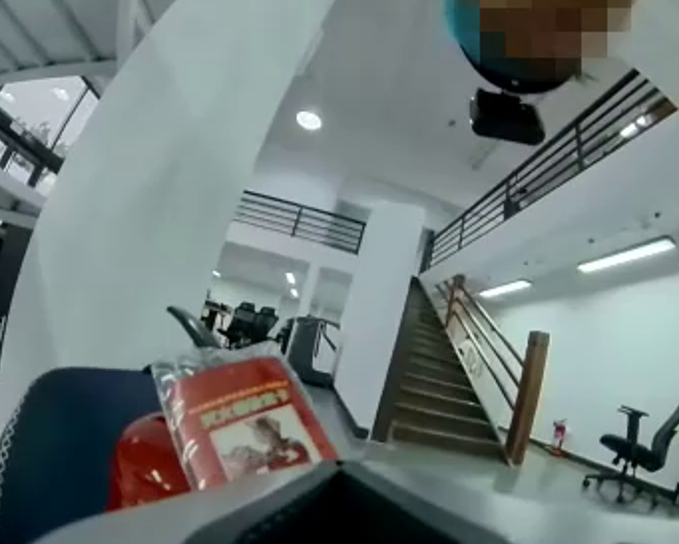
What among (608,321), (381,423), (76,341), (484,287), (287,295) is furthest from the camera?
(287,295)

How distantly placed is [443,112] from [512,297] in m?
3.44

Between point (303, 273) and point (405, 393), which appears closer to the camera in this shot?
point (405, 393)

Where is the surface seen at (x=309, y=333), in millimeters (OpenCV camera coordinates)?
(-440, 898, 4300)

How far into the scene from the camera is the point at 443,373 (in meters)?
3.18

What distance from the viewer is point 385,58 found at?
437.2cm

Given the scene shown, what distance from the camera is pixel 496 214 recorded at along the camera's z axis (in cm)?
422.5

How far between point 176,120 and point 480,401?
3.38 meters

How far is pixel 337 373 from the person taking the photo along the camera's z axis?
392.6 cm

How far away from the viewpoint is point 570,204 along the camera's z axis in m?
2.48

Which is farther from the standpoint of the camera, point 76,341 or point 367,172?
point 367,172

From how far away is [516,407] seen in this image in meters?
2.29

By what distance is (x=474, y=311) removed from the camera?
4115 mm

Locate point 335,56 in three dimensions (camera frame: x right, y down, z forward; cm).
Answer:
(-6.7, -350.5, 445.0)

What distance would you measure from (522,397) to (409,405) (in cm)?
104.3

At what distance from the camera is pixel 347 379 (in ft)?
10.65

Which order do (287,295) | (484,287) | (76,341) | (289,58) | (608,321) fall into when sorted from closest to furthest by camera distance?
1. (76,341)
2. (289,58)
3. (608,321)
4. (484,287)
5. (287,295)

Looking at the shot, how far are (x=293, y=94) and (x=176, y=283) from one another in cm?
566.1

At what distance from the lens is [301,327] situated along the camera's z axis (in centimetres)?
437.9

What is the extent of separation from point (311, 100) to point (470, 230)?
3626 millimetres

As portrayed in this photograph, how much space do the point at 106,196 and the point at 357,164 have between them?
6184 mm

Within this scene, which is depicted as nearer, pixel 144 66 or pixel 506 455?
pixel 144 66

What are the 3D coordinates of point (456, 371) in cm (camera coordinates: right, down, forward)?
(141.1, 116.7, 330.7)
